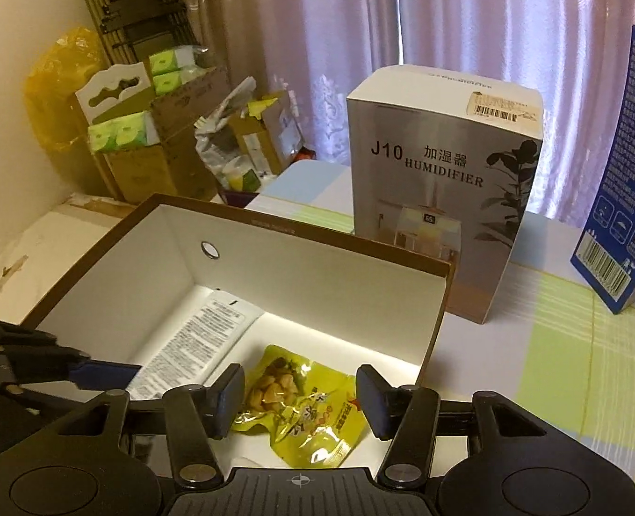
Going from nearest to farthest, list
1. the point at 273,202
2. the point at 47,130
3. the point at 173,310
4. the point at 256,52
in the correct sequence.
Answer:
1. the point at 173,310
2. the point at 273,202
3. the point at 47,130
4. the point at 256,52

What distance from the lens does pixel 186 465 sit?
55mm

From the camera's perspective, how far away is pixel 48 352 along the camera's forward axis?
0.14 m

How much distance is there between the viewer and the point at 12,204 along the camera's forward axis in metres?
1.00

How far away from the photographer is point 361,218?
28.5cm

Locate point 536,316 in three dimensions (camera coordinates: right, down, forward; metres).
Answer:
(0.209, 0.050, 0.284)

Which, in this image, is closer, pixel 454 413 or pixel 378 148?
pixel 454 413

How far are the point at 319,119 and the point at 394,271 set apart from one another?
4.410ft

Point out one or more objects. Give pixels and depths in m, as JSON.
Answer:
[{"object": "yellow snack pouch", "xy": [301, 409], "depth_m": 0.228}]

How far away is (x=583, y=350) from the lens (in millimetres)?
248

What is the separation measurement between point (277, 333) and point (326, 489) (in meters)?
0.25

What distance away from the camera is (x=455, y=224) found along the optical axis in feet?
0.78

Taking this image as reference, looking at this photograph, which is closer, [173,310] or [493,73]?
[173,310]

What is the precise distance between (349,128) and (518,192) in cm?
12.2

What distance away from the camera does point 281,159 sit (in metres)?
0.92

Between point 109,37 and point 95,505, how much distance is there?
1.60m

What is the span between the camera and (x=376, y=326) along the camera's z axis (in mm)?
250

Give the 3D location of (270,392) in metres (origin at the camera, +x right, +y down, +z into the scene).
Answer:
(-0.034, 0.098, 0.242)
